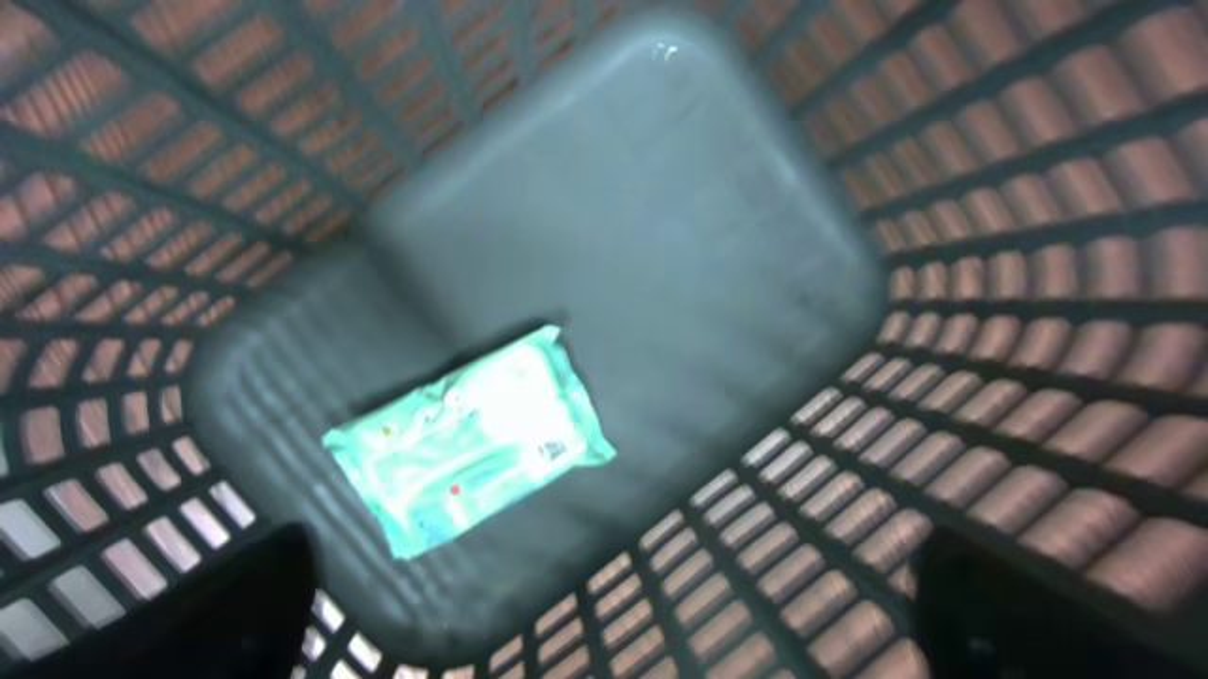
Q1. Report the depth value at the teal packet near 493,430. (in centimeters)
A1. 32.2 cm.

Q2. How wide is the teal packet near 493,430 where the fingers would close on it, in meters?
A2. 0.077 m.

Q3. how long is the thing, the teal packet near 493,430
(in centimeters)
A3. 12.9 cm.

